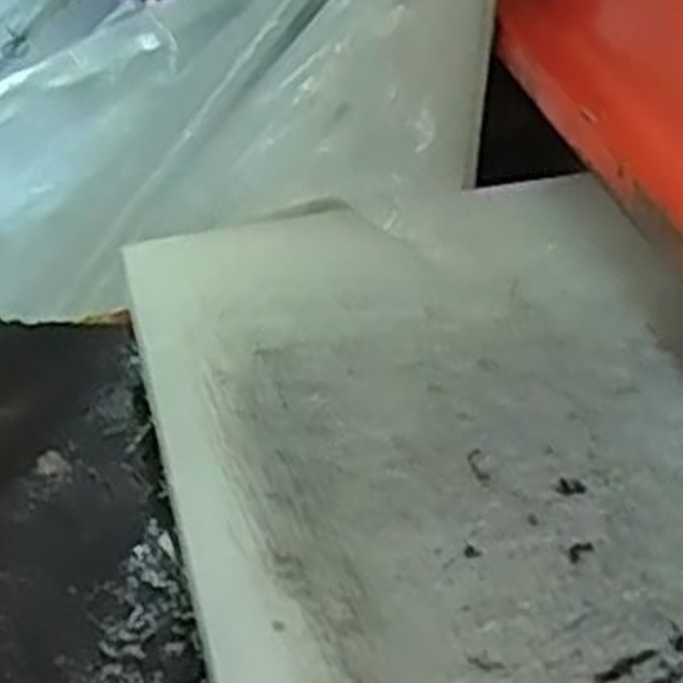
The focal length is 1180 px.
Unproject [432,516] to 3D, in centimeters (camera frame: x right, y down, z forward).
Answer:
(3.5, 6.8, 46.5)

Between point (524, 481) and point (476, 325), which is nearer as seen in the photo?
point (524, 481)

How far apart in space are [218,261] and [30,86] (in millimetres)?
304

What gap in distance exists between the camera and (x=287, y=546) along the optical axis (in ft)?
1.487

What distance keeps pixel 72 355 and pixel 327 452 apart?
0.485 feet

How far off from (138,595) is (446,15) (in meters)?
0.290

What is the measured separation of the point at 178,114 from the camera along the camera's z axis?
2.211 feet

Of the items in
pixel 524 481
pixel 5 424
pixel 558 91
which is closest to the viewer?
pixel 524 481

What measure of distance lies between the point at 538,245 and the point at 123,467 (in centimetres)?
22.5

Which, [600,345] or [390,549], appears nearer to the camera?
[390,549]

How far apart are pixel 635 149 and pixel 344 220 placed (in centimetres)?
14.1

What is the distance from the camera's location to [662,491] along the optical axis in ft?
1.570

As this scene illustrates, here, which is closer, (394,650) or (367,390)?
(394,650)

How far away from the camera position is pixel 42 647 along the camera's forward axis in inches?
18.01

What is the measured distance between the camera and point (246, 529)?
0.458m

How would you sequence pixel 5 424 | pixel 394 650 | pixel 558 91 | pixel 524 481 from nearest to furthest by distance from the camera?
pixel 394 650
pixel 524 481
pixel 5 424
pixel 558 91

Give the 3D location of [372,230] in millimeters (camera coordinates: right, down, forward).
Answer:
(15, -54, 576)

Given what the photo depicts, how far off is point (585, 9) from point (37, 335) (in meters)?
0.315

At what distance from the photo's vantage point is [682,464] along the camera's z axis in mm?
487

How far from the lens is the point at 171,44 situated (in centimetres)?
77.9

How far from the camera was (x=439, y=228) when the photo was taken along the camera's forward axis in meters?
0.573

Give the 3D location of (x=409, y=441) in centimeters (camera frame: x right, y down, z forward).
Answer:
(2.8, 4.1, 49.4)

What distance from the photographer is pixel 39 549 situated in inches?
19.26
